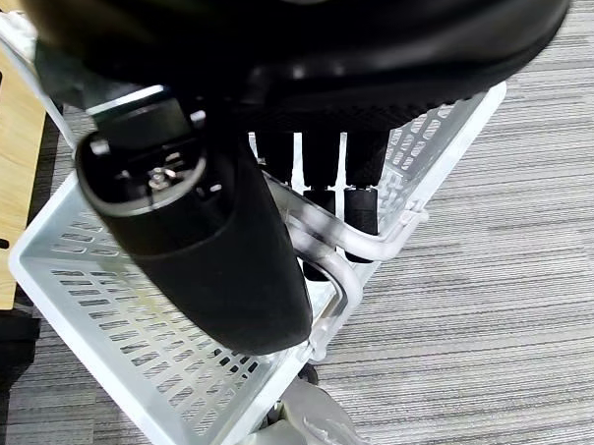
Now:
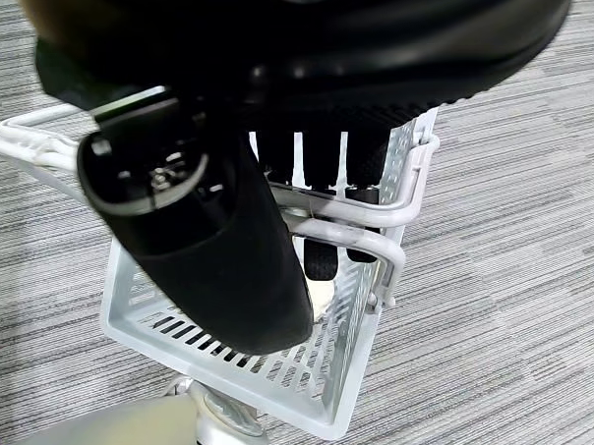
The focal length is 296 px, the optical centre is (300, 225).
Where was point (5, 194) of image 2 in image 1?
hidden
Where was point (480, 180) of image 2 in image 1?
out of view
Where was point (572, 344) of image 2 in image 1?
out of view
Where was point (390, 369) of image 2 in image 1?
[468, 354]
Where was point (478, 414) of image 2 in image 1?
[560, 420]
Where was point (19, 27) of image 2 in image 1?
out of view
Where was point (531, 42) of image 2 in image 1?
on the gripper
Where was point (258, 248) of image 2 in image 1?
on the gripper
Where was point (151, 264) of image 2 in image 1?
on the gripper
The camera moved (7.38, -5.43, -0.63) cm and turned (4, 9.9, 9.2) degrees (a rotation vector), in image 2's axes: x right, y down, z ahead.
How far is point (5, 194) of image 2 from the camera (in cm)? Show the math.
Match in image 1: hidden, so can't triangulate
Estimated depth ≈ 67.1 cm
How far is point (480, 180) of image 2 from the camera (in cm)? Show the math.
Match in image 1: out of view, so can't triangulate
Estimated depth ≈ 80.3 cm
